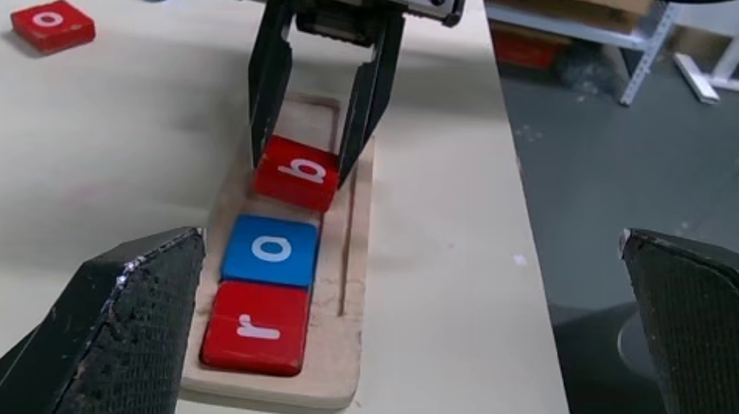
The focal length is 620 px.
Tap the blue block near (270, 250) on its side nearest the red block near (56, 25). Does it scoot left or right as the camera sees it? right
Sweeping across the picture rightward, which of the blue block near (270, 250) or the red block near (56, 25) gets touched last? the blue block
